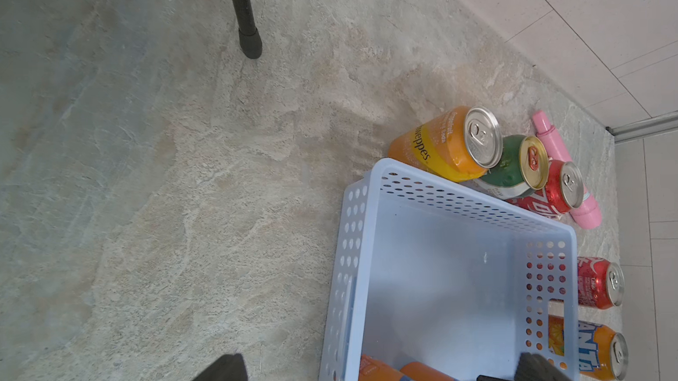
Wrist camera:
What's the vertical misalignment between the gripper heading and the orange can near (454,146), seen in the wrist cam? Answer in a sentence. Jog 0.9 cm up.
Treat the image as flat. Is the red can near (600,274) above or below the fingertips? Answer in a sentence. In the image, the red can near (600,274) is above the fingertips.
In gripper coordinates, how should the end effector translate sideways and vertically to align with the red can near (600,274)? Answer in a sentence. Go 28.1 cm right and 16.5 cm down.
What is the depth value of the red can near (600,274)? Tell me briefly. Around 37.6 cm.
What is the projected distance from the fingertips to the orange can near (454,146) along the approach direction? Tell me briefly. 18.3 cm in the pointing direction.
